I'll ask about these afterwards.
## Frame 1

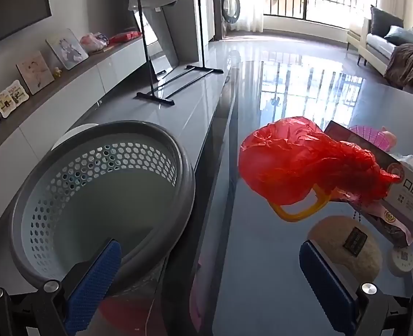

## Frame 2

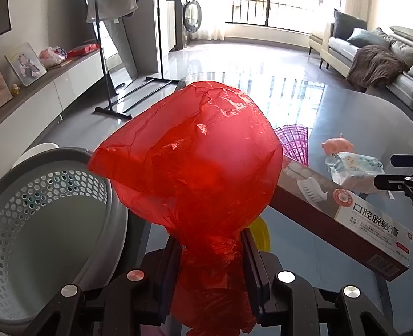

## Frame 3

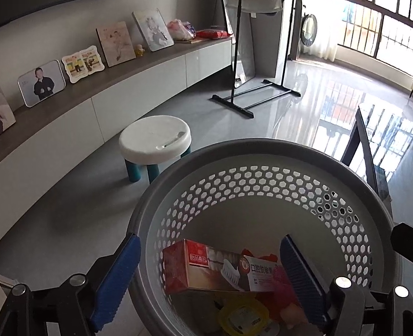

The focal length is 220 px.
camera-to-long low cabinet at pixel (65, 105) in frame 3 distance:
56.8 cm
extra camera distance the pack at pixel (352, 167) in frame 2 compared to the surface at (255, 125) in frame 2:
14.8 cm
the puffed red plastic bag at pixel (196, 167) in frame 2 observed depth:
8.6 cm
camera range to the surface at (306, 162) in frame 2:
27.2 cm
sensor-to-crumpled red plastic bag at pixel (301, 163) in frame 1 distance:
17.6 cm
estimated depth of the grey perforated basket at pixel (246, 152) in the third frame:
27.5 cm
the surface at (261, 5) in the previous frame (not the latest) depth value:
267.5 cm
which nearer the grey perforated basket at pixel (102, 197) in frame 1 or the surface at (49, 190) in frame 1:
The surface at (49, 190) in frame 1
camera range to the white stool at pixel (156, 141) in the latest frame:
71.9 cm
